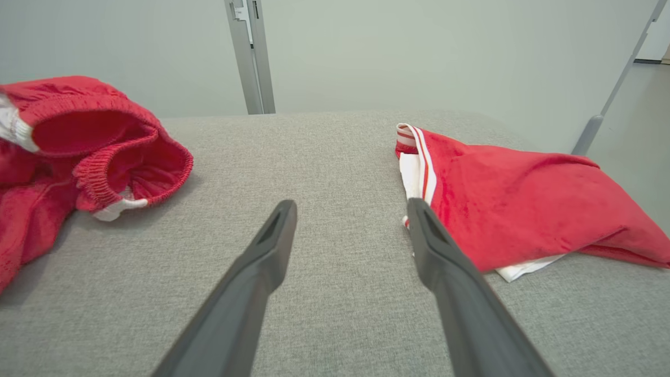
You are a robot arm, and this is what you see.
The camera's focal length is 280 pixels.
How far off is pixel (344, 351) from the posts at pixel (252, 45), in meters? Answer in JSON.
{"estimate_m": 0.652}

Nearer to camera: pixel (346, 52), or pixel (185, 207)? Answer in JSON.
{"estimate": "pixel (185, 207)"}

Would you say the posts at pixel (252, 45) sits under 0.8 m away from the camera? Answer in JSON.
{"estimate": true}

